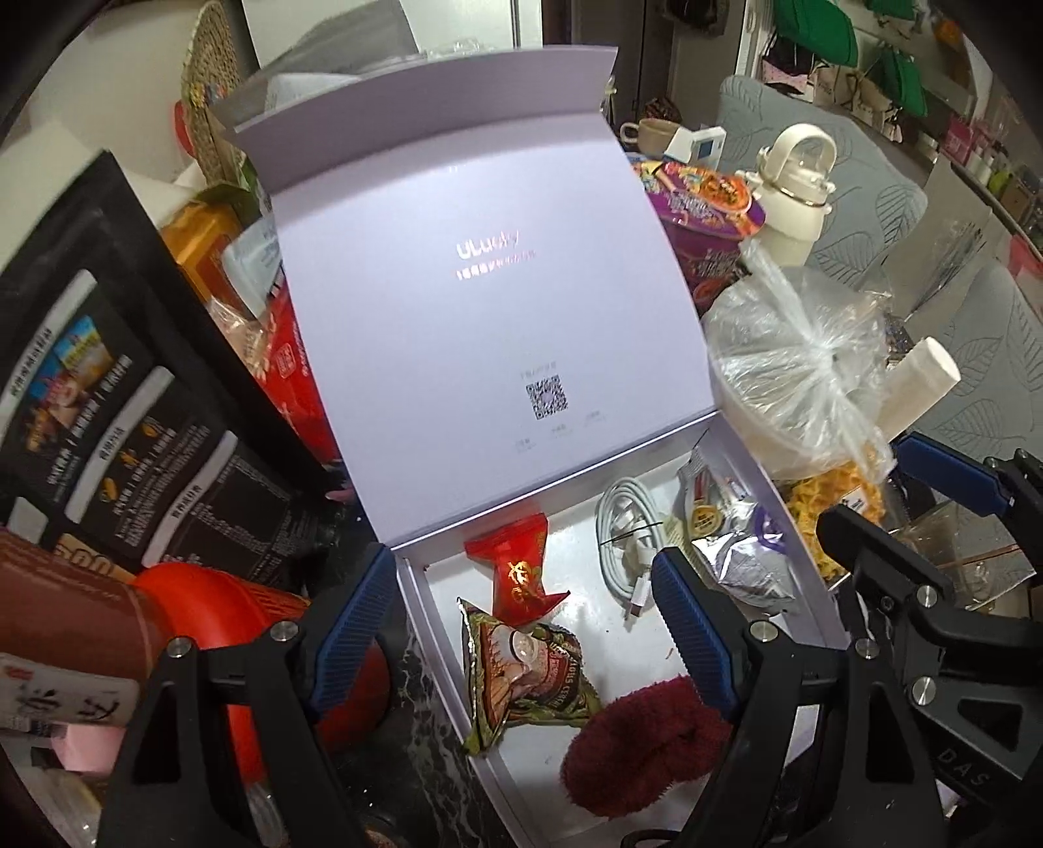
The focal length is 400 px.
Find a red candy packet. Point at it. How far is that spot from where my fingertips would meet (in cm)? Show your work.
Where the fingertips would meet: at (518, 546), depth ~ 13.1 cm
Red candy packet: at (515, 546), depth ~ 23.0 cm
Forward = object depth - fingertip depth = 23.0 - 13.1 = 9.9 cm
Right of the fingertips ~ -0.1 cm
Down from the fingertips ~ 2.7 cm
Distance = sqrt(forward**2 + right**2 + down**2) = sqrt(9.9**2 + (-0.1)**2 + 2.7**2) = 10.3 cm
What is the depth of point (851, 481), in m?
0.211
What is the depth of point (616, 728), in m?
0.163
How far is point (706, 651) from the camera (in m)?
0.073
